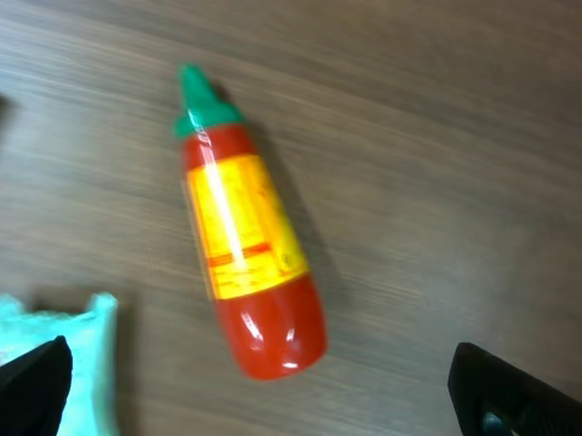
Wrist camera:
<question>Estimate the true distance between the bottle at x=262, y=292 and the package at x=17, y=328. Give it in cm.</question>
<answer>15.4 centimetres</answer>
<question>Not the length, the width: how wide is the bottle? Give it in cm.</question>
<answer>5.3 centimetres</answer>
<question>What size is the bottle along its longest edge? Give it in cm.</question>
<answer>19.5 centimetres</answer>
